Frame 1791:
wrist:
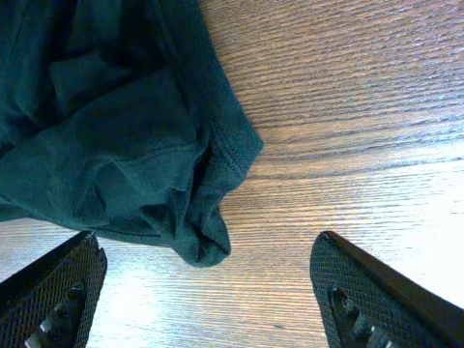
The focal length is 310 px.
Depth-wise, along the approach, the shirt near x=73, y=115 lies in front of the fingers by 4 in.
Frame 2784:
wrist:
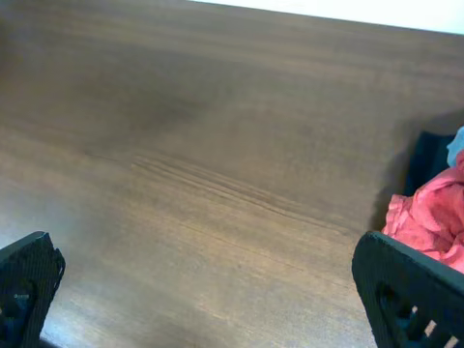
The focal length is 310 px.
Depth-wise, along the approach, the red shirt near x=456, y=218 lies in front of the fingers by 10 in.
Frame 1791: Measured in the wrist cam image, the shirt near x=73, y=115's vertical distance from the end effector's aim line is 1 in up.
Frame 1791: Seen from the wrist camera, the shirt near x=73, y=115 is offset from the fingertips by 3 in to the left.
